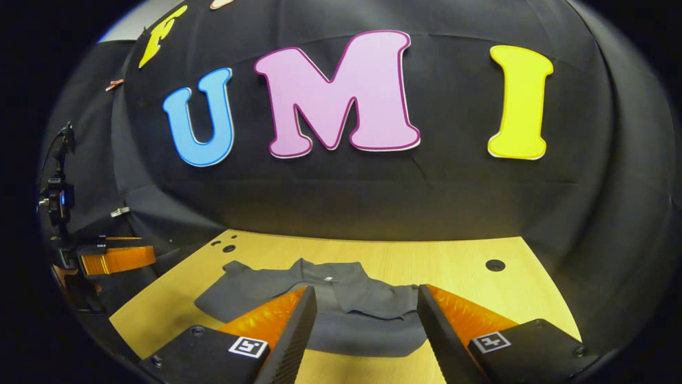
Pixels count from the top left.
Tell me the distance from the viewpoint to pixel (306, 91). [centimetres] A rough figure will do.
43 cm
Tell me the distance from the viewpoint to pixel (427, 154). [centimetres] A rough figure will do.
45 cm
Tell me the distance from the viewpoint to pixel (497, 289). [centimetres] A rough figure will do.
35 cm
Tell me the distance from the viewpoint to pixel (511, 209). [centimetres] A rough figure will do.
46 cm
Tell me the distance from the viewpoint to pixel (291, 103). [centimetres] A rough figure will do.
44 cm
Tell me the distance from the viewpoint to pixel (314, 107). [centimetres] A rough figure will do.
44 cm
